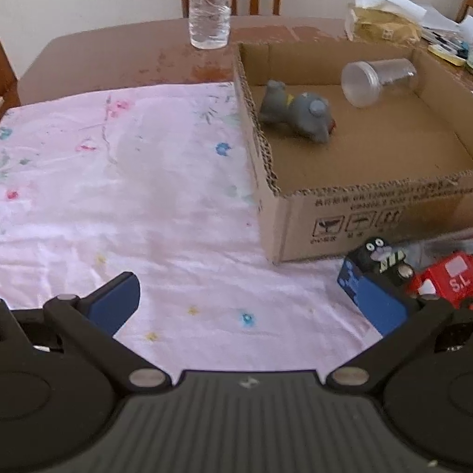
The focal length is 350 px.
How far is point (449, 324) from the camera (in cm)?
7.9
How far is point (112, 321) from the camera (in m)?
0.11
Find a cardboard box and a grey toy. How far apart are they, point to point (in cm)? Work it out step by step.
Cardboard box: pixel (421, 164), depth: about 31.4 cm
Grey toy: pixel (308, 116), depth: about 30.0 cm
Offset across the image: about 12.6 cm
Depth offset = 31.4 - 30.0 = 1.4 cm
Straight-line distance = sqrt(offset across the image^2 + depth offset^2) = sqrt(12.6^2 + 1.4^2) = 12.7 cm
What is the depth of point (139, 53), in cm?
49.9
